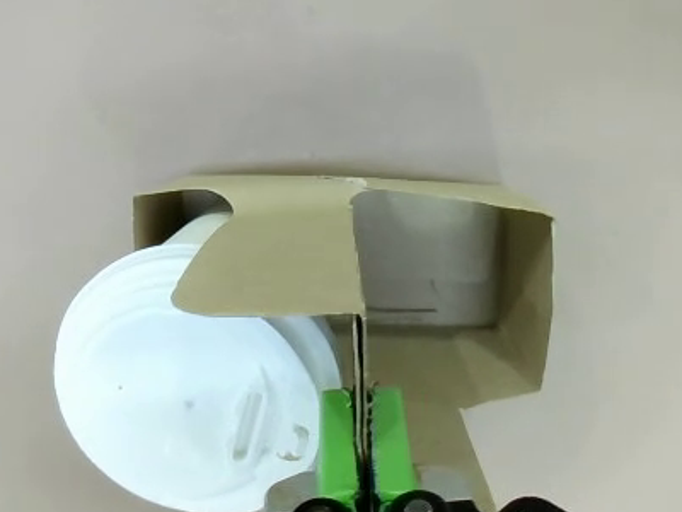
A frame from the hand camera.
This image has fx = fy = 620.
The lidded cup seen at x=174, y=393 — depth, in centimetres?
That's 18cm.
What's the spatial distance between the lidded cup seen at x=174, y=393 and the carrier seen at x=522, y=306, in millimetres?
I'd say 213mm.
